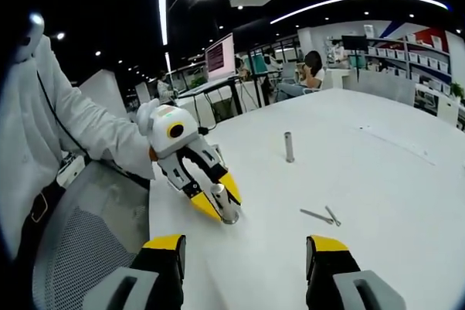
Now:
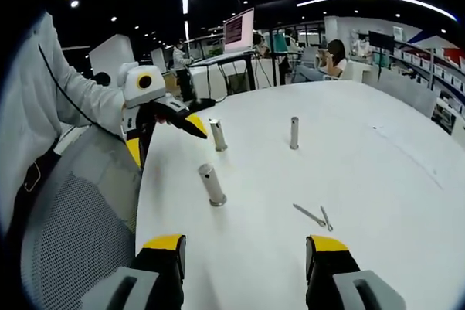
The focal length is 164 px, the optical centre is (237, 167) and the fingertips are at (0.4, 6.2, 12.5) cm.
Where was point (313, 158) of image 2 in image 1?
[310, 166]
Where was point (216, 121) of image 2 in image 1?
[215, 147]
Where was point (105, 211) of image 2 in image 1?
[114, 244]
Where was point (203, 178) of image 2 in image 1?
[215, 198]
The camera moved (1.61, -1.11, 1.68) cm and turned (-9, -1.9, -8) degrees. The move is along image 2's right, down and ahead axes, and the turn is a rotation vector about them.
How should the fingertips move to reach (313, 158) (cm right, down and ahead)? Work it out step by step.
Match in image 1: (310, 166)
Lens distortion: small
Corrected for the turn = (310, 166) rotated by (9, 1.9, 8) degrees = (318, 151)
Shift in y = 151 - 158 = -7 px, too small to triangulate
Depth ~ 27.4 cm
Right of the camera ~ 13.8 cm
Down from the camera ~ -1.6 cm
Offset = (right, down, depth) - fingertips = (13.8, -1.6, 27.4) - (0.4, 6.2, 12.5) = (13.4, -7.8, 14.9) cm
Would closing now pinch that exact spot? no
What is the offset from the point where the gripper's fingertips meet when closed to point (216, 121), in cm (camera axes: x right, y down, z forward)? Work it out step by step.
Match in image 1: (215, 147)
Lens distortion: small
Corrected for the turn = (215, 147) rotated by (9, 1.9, 8) degrees = (225, 118)
Shift in x = 225 - 216 = 9 px, too small to triangulate
Depth ~ 29.7 cm
Right of the camera ~ -4.0 cm
Down from the camera ~ -8.6 cm
Offset = (right, down, depth) - fingertips = (-4.0, -8.6, 29.7) - (0.4, 6.2, 12.5) = (-4.4, -14.8, 17.2) cm
Would closing now pinch that exact spot? no
